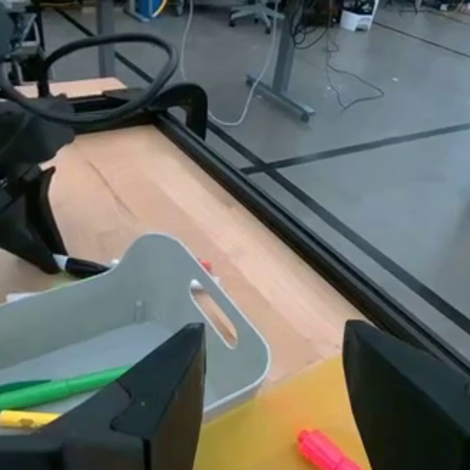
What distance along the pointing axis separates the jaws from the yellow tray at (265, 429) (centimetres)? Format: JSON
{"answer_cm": 11.5}
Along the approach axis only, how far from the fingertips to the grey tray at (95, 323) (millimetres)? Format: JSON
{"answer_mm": 198}
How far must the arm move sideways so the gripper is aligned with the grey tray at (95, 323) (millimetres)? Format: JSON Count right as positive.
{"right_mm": -104}
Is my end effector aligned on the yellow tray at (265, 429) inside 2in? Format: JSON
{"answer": false}
